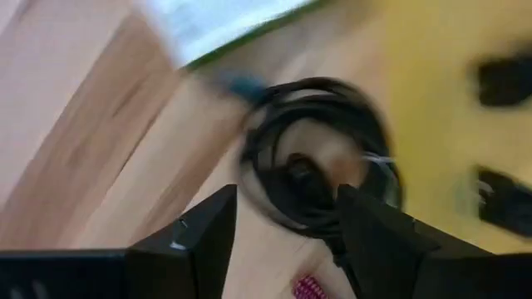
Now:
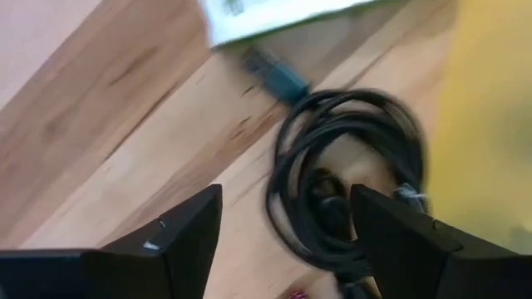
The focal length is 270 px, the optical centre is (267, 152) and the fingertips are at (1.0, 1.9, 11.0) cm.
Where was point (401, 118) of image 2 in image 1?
[351, 95]
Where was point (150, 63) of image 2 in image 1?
[140, 93]
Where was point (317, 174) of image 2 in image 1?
[290, 158]
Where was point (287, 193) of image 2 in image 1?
[258, 165]
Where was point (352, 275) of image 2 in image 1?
[342, 239]
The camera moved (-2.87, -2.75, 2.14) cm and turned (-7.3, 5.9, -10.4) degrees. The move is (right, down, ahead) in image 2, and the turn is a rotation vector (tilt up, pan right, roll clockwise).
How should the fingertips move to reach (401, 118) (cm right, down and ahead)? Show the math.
Same point in image 1: (351, 95)
Lens distortion: small
With the camera's turn undone = (351, 95) rotated by (7.3, -5.9, 10.4) degrees = (336, 74)
Shift in x = 336 - 401 = -65 px
Pixels from centre = 336 - 267 = 69 px
Depth = (focal length × move right - pixels from centre × move ahead) / shift = (270 × (-2.87) - 69 × 2.14) / (-65) = (-774.9 - 147.66) / (-65) = -922.56 / (-65) = 14.2 cm
Right of the camera = (x - centre x) × depth / focal length = (401 - 267) × 14.2 / 270 = 7.0 cm
Down from the camera = (y - centre y) × depth / focal length = (118 - 152) × 14.2 / 270 = -1.8 cm
Offset = (right, down, depth) - fingertips = (7.0, -1.8, 14.2) - (1.0, 1.9, 11.0) = (6.0, -3.7, 3.2) cm
Would the fingertips close on that exact spot? no
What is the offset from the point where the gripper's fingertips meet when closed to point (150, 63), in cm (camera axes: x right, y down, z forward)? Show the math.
Same point in image 1: (140, 93)
Lens distortion: small
With the camera's turn undone = (140, 93) rotated by (7.3, -5.9, 10.4) degrees = (115, 24)
Shift in y = 24 - 63 = -39 px
Pixels from centre = 24 - 152 = -128 px
Depth = (focal length × move down - pixels from centre × move ahead) / shift = (270 × (-2.75) - (-128) × 2.14) / (-39) = (-742.5 - (-273.92)) / (-39) = -468.58 / (-39) = 12.0 cm
Right of the camera = (x - centre x) × depth / focal length = (150 - 267) × 12.0 / 270 = -5.2 cm
Down from the camera = (y - centre y) × depth / focal length = (63 - 152) × 12.0 / 270 = -4.0 cm
Offset = (right, down, depth) - fingertips = (-5.2, -4.0, 12.0) - (1.0, 1.9, 11.0) = (-6.2, -5.9, 1.0) cm
Would the fingertips close on that exact spot? no
